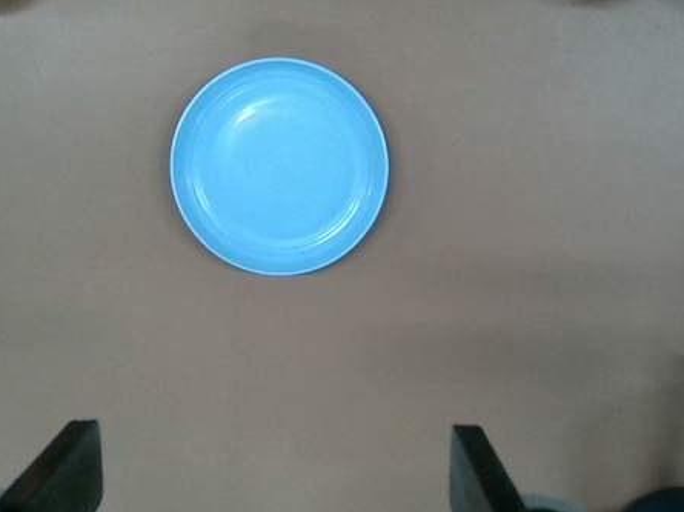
In reality, the blue plate is 0.199m wide.
Looking through the camera, the blue plate is about 0.558m away.
